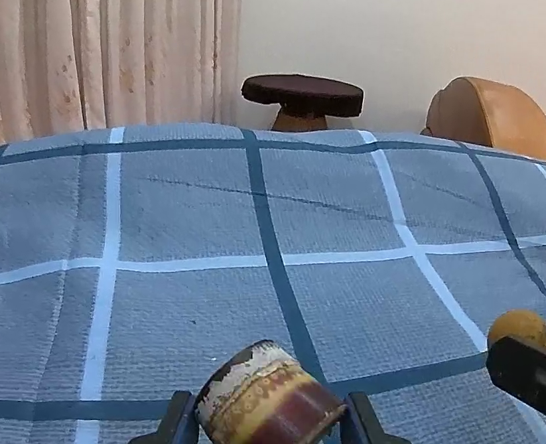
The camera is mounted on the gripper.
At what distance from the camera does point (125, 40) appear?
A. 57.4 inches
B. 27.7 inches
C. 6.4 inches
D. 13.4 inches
A. 57.4 inches
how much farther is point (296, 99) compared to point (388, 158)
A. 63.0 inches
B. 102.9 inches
A. 63.0 inches
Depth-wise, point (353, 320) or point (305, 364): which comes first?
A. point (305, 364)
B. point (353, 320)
A. point (305, 364)
